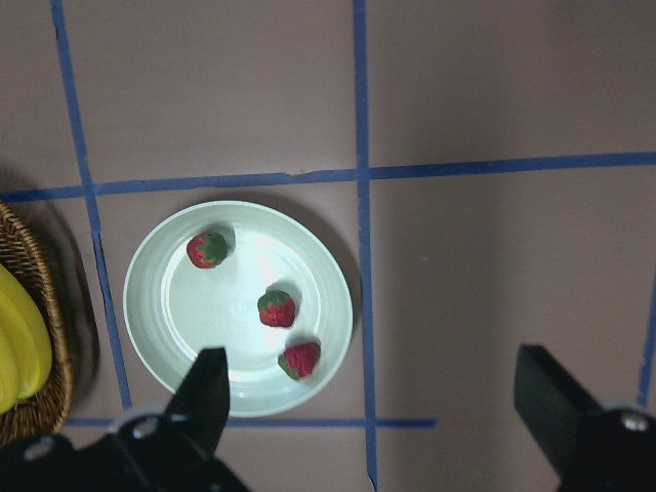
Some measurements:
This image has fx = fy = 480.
Q: left or right of the gripper, the strawberry at (299, 359)?
A: Left
Q: I'm aiming for the plate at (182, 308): left or right from here?
A: Left
Q: What is the depth gap between the gripper fingertips and the plate, along the approach direction only?
A: 255mm
